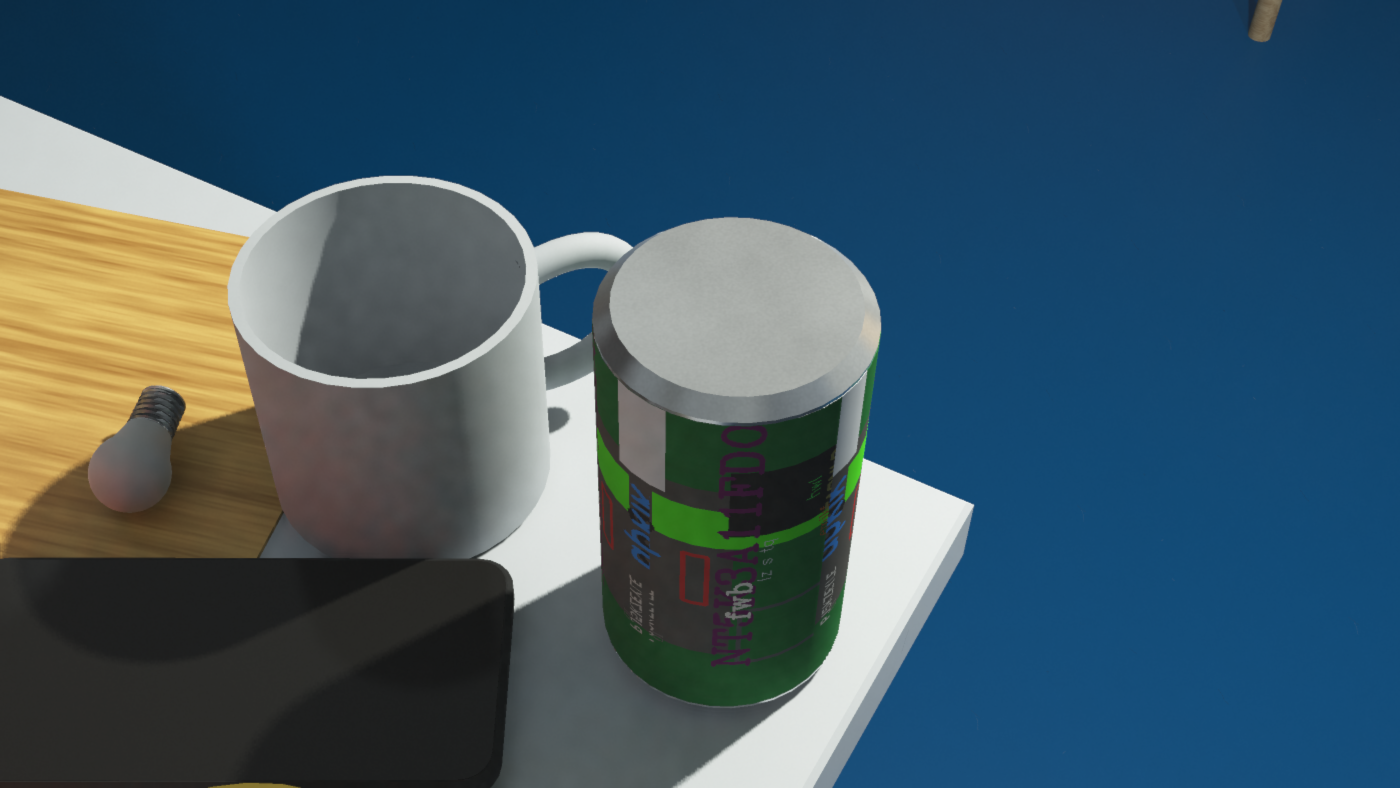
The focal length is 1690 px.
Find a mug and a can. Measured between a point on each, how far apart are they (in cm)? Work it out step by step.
Mug: at (396, 315), depth ≈ 51.3 cm
Can: at (729, 454), depth ≈ 37.2 cm
Difference in the image plane ≈ 10.5 cm
Depth difference = 51.3 - 37.2 = 14.1 cm
Total distance = √(difference in the image plane² + depth difference²) = √(10.5² + 14.1²) = 17.6 cm
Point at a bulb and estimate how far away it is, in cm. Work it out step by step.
Position in the image: (138, 454)
Edges: (118, 431), (171, 472)
Apparent size = √((171 - 118)² + (472 - 431)²) = 67 px
Real size ≈ 1.9 cm
Distance = focal length · real size / apparent size = 1690 · 1.9 / 67 = 47.9 cm
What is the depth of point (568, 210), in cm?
188.5
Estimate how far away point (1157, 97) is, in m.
2.045
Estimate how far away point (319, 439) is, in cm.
44.2
